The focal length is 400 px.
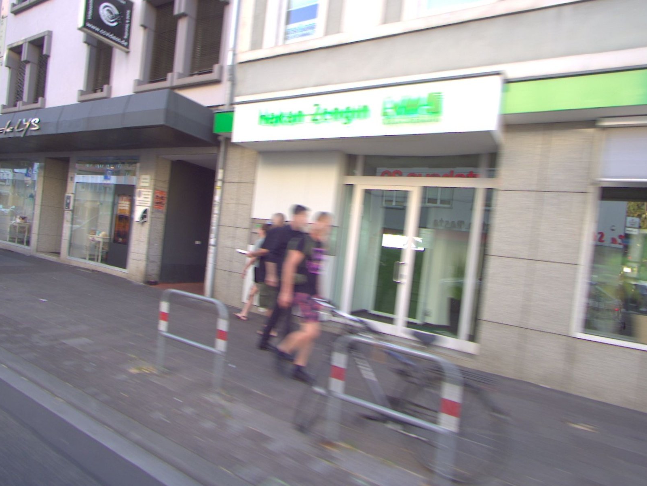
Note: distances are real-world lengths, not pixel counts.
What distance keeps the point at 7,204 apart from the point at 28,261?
478cm

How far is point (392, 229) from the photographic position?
26.9ft

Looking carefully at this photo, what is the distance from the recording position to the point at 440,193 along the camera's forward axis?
7083 millimetres

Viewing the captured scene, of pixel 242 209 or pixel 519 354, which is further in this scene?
pixel 242 209

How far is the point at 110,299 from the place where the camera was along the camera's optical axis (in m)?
7.47

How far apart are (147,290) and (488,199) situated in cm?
718

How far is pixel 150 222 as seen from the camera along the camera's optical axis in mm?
9379

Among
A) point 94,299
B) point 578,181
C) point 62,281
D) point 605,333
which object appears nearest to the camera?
point 578,181

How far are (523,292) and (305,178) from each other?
394 centimetres

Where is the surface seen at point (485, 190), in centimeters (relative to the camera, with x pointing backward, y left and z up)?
(-613, -244, 76)

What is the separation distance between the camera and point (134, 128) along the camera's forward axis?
24.9 feet

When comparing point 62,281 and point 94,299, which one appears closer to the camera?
point 94,299

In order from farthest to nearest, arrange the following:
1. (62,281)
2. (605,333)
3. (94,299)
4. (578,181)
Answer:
(62,281) > (94,299) > (605,333) > (578,181)

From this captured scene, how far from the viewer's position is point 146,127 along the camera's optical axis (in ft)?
24.3

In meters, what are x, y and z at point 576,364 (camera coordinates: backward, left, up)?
(-5.00, -3.12, -1.44)

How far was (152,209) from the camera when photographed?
9380 mm

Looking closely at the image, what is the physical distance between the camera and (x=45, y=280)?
861 centimetres

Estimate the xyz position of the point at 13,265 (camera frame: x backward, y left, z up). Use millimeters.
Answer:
(-10191, 8147, -555)

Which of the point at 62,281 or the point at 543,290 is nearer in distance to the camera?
the point at 543,290

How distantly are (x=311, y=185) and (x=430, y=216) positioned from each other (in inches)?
95.9

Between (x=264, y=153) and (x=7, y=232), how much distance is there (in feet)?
40.2

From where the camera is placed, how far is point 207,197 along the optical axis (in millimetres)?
10787

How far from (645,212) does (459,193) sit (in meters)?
6.89
